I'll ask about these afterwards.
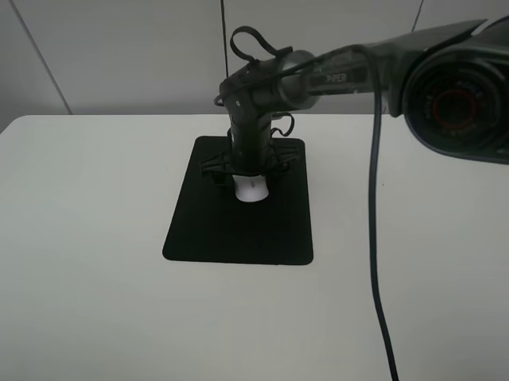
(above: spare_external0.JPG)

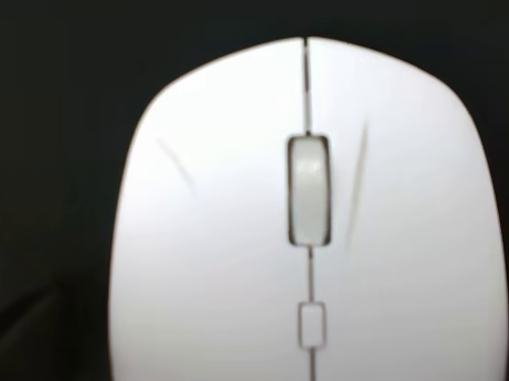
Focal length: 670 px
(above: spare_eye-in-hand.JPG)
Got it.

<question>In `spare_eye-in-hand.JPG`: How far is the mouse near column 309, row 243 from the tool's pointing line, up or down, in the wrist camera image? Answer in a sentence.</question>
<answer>The mouse near column 309, row 243 is 2.1 cm up.</answer>
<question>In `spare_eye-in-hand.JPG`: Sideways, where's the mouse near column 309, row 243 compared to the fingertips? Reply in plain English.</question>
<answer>0.2 cm to the right to line up with the mouse near column 309, row 243.</answer>
